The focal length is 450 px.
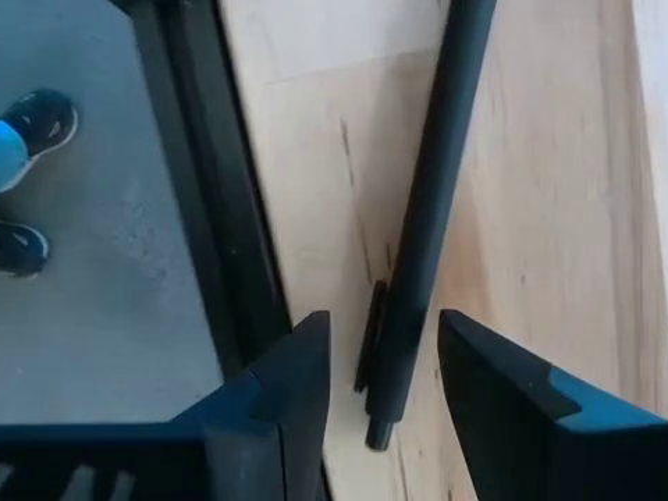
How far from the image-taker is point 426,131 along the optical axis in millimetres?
100

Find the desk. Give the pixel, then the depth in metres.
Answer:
[547,209], 0.105 metres

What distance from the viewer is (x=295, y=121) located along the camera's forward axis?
0.104 meters

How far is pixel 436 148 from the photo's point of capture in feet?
0.322

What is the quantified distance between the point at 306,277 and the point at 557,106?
70 mm

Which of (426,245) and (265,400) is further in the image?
(426,245)

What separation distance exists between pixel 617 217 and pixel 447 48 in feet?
0.187

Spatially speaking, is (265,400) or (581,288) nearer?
(265,400)

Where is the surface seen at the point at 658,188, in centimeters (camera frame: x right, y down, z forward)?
(7.7, -1.5, 10.4)

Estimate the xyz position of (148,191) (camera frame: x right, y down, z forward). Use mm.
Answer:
(-300, -96, 736)

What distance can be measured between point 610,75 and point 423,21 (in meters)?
0.044

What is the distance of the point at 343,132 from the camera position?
0.103 meters

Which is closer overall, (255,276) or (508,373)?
(508,373)

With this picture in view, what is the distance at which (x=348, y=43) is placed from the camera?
0.100 metres

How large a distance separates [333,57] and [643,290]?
3.65 inches

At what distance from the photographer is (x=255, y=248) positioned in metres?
0.109

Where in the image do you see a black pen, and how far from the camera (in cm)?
[429, 209], 10.0 cm

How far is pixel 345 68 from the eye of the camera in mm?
101

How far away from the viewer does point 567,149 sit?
103 mm
